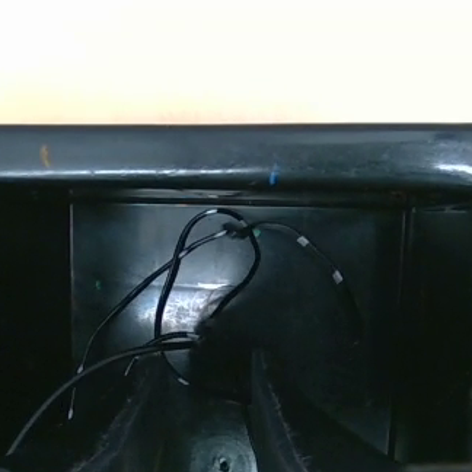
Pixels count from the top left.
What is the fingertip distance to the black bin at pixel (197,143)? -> 7.4 centimeters
